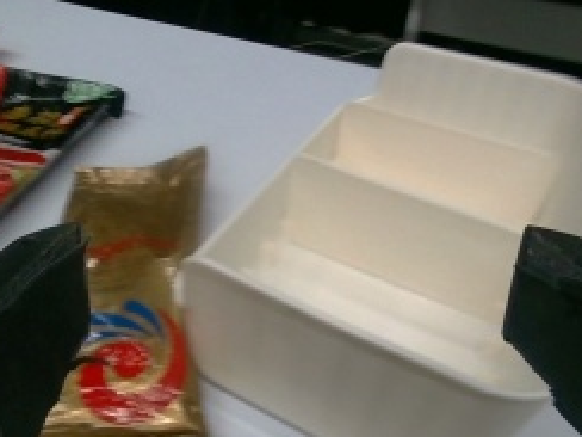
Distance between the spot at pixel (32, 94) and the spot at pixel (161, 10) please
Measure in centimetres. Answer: 130.9
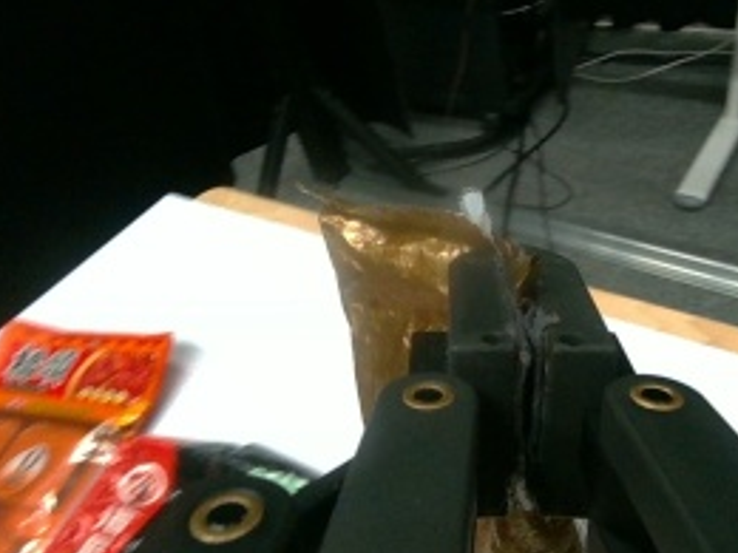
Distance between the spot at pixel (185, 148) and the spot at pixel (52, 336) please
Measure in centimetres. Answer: 102.4
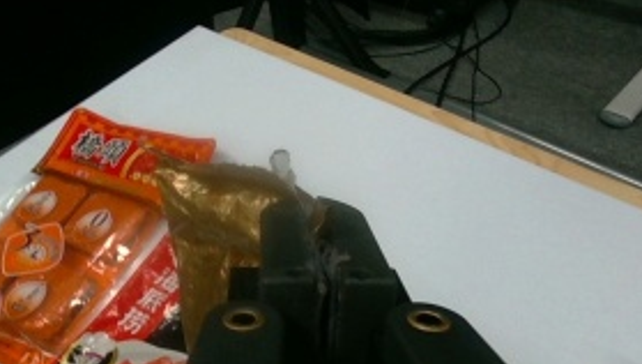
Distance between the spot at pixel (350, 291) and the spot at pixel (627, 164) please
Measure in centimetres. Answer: 141.0
